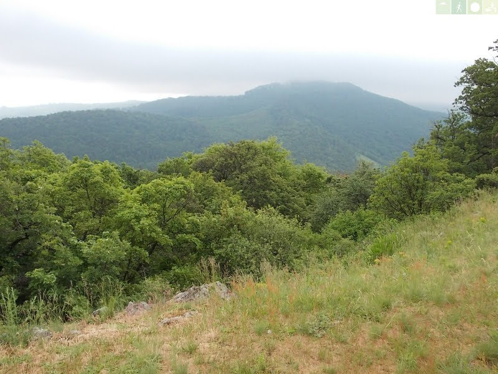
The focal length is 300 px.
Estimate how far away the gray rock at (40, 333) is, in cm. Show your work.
Edges: (31, 333), (52, 333)
Physical size ≈ 29.5 cm
Size in the image = 52 - 31 = 21 px
Distance from the camera = focal length * physical size / size in the image = 300 * 29.5 / 21 = 421.4 cm
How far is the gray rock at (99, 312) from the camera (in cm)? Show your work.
Edges: (92, 315), (107, 308)
Physical size ≈ 30.1 cm
Size in the image = sqrt((107 - 92)^2 + (315 - 308)^2) = 17 px
Distance from the camera = focal length * physical size / size in the image = 300 * 30.1 / 17 = 531.2 cm
